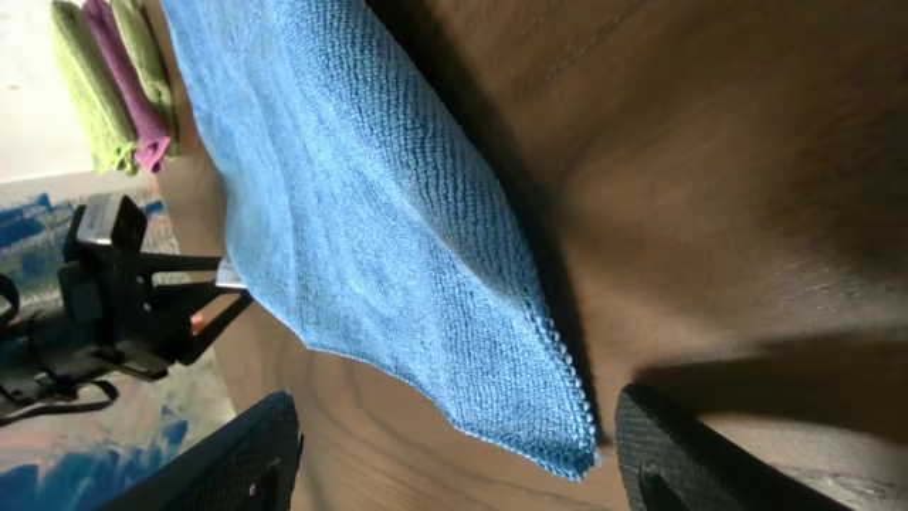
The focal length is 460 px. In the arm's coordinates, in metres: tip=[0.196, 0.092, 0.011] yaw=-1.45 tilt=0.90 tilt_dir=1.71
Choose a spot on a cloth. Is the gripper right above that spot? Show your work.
Cloth: pixel (379, 250)
Spot straight below the gripper: (533, 372)
Offset right in the image: about -0.061 m
Offset up in the image: about 0.011 m
Image right, in the arm's axes = (cos(yaw), sin(yaw)) = (cos(-1.45), sin(-1.45)) = (0.121, -0.993)
Image up, in the arm's axes = (-sin(yaw), cos(yaw)) = (0.993, 0.121)
Move = offset right * image right + offset up * image up = -0.061 * (0.121, -0.993) + 0.011 * (0.993, 0.121) = (0.004, 0.062) m
Target = tip + move = (0.196, 0.092) + (0.004, 0.062) = (0.200, 0.154) m
Length of the move = sqrt(0.004^2 + 0.062^2) = 0.062 m
Lined up (within 0.02 m)? 0.062 >= 0.02, so no
